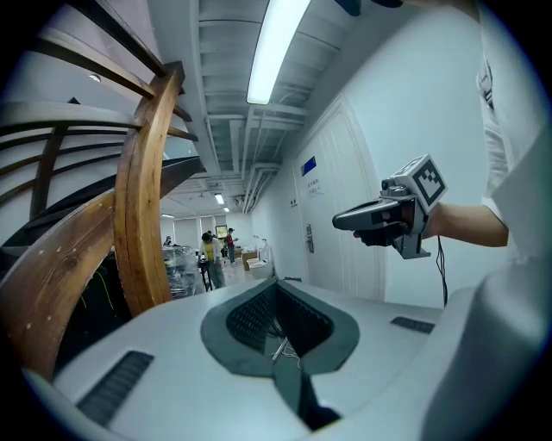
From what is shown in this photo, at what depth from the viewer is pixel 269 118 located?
1.242m

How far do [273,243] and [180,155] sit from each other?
3131 mm

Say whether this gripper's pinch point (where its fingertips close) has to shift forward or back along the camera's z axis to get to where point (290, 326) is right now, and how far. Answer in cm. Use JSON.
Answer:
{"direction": "back", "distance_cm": 2.8}

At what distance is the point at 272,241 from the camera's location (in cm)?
341.5

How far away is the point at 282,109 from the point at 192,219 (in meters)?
4.942

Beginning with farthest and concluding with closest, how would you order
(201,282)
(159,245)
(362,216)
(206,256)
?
1. (206,256)
2. (201,282)
3. (159,245)
4. (362,216)

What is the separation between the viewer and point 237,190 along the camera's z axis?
377.6 centimetres

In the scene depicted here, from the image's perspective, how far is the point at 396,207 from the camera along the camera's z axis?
6.13 inches

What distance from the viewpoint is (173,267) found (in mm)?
801

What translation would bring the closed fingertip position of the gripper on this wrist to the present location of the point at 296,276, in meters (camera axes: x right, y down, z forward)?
(0.352, 0.974, 2.001)

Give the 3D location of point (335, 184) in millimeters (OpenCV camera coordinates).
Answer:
(526, -287, 1050)

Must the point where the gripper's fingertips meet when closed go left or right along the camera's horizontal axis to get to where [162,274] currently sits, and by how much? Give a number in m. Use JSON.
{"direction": "left", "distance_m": 0.507}

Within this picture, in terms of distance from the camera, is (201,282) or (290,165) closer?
(201,282)

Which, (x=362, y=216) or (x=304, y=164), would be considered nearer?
(x=362, y=216)

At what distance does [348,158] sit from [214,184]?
3.514 meters

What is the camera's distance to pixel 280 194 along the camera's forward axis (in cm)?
244.6

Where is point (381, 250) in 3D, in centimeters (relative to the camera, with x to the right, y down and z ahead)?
(69.3, 21.3, 69.5)

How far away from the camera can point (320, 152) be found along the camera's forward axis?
116.8 centimetres

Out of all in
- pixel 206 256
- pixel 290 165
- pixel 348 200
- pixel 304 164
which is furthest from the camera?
pixel 206 256

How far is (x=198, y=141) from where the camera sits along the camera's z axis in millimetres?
1399

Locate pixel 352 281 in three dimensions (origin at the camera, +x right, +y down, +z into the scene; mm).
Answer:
(658, 547, 951)

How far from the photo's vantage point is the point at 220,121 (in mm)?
1421

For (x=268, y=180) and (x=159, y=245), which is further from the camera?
(x=268, y=180)

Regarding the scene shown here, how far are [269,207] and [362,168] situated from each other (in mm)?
2670

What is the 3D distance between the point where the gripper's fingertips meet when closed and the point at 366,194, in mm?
931

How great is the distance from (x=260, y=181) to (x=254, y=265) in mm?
2396

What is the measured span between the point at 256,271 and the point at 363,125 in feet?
12.434
